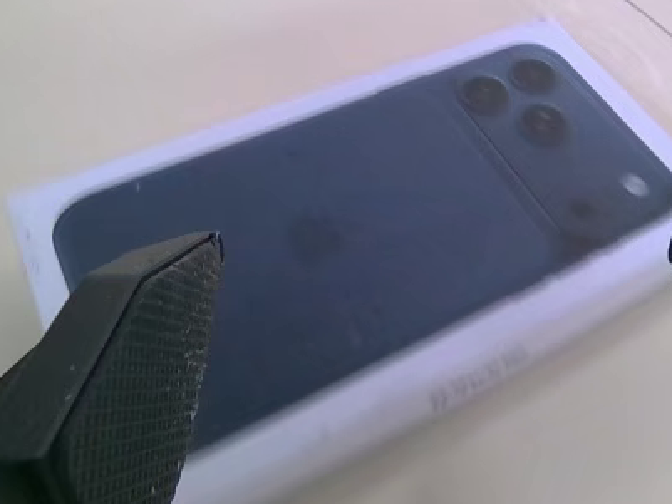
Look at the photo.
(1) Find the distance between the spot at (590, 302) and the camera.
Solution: 0.163 m
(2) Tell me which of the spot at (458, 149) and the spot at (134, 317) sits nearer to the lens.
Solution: The spot at (134, 317)
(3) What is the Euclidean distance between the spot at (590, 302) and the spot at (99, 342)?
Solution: 0.129 m
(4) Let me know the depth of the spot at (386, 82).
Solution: 0.206 m
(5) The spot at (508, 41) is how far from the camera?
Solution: 0.219 m
